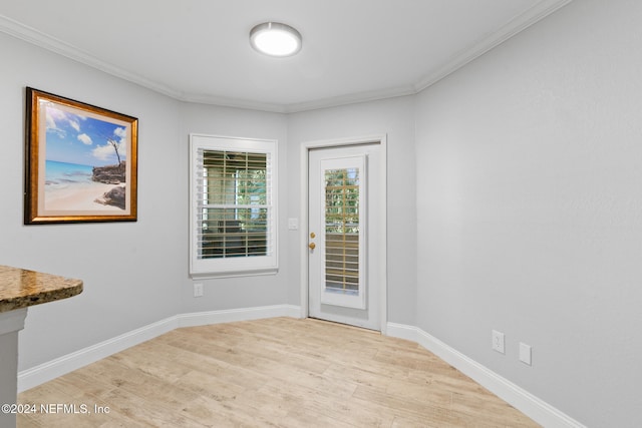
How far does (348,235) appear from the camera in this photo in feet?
11.0

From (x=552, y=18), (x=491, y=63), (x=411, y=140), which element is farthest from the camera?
(x=411, y=140)

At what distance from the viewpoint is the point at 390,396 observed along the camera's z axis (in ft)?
6.77

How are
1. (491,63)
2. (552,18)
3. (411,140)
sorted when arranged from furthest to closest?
(411,140) > (491,63) > (552,18)

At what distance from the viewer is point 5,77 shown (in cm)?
203

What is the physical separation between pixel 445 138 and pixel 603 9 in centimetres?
121

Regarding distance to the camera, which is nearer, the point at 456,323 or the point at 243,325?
the point at 456,323

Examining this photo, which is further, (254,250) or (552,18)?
(254,250)

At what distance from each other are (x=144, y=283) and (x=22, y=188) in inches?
48.3

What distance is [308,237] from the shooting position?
358 centimetres

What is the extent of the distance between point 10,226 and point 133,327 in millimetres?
1294

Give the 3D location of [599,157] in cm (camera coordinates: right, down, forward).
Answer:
(141, -29, 155)

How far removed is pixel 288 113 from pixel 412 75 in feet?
4.91

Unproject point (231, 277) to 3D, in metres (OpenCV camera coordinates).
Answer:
(-1.01, 0.71, 3.45)

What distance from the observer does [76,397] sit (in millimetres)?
2020

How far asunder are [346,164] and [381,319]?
5.53 ft

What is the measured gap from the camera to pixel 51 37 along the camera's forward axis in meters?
2.18

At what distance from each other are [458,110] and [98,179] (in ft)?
9.97

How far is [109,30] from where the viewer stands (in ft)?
6.93

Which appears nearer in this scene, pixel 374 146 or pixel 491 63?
pixel 491 63

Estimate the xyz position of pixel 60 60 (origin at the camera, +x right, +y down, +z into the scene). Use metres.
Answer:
(-1.97, -1.16, 2.31)

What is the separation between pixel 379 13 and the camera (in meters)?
1.92

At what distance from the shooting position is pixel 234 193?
136 inches
